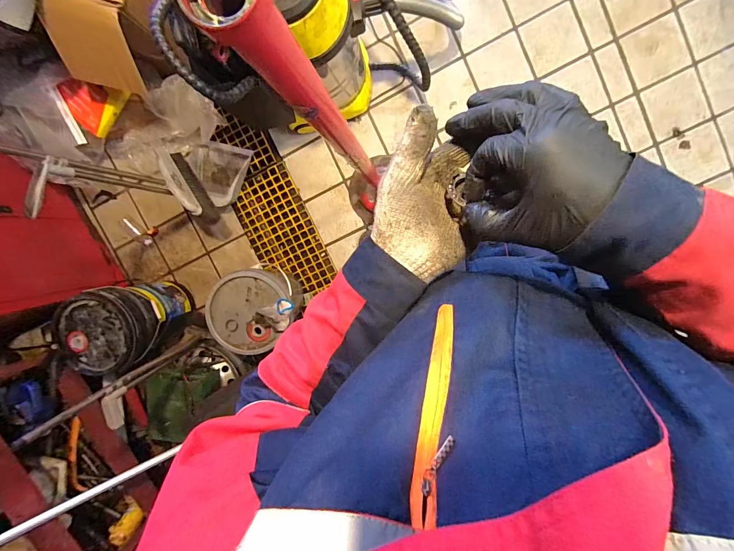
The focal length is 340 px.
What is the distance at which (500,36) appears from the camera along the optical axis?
134.7 centimetres

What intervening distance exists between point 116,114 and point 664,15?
7.066 feet

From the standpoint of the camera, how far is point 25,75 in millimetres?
1121

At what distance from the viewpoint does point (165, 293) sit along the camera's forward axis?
1.489 meters

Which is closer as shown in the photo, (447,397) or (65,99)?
(447,397)

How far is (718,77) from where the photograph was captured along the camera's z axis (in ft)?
4.334

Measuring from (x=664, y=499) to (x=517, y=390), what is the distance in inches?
3.80

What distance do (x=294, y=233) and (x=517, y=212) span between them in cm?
139.9

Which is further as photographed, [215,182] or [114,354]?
[215,182]

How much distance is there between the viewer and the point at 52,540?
1.078 m

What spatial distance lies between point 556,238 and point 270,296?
1.104 metres

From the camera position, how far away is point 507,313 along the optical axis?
28.5 cm

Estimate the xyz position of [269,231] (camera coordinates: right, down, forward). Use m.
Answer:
(-0.453, -0.206, 1.563)

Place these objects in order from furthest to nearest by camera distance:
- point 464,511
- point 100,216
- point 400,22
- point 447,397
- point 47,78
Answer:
point 100,216 → point 47,78 → point 400,22 → point 447,397 → point 464,511

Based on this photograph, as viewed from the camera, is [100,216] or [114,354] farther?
[100,216]

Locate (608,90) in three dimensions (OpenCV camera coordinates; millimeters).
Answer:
(956, -732, 1354)

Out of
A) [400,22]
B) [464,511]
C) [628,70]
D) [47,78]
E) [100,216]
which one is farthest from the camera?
[100,216]

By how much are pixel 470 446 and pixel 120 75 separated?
1.530 metres

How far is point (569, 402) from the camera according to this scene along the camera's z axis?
0.661ft

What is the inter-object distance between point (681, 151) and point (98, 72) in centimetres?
216.4

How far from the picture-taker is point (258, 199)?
1.546 meters

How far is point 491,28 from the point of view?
135.1cm

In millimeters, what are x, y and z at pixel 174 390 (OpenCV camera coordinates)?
(-810, 480, 1414)
